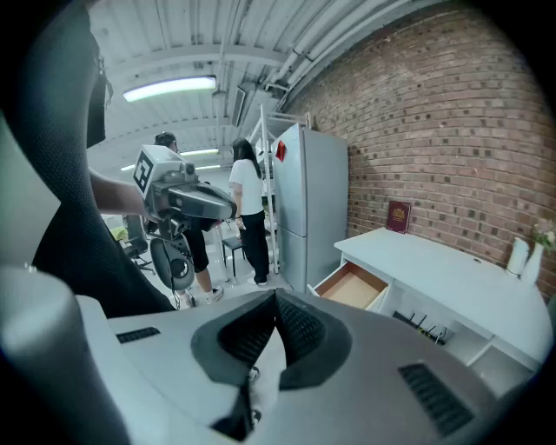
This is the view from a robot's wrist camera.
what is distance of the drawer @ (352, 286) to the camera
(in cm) That's 68.5 cm.
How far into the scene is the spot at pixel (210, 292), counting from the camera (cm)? About 113.8 cm from the camera.
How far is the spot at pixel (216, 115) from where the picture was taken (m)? Depth: 2.280 m.
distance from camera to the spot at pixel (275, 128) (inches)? About 56.6 in.
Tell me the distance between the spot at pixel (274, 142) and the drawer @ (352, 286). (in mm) I'd say 1350 mm.
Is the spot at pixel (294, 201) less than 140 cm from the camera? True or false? True.
